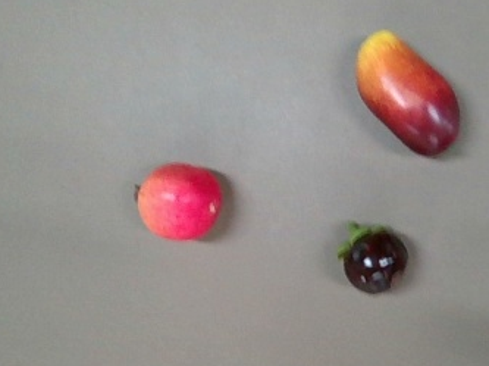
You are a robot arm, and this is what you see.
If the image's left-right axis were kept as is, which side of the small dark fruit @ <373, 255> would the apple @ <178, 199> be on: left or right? left
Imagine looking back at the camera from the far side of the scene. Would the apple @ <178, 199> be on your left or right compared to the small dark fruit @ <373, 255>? right
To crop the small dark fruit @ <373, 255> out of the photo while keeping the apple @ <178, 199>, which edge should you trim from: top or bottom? bottom
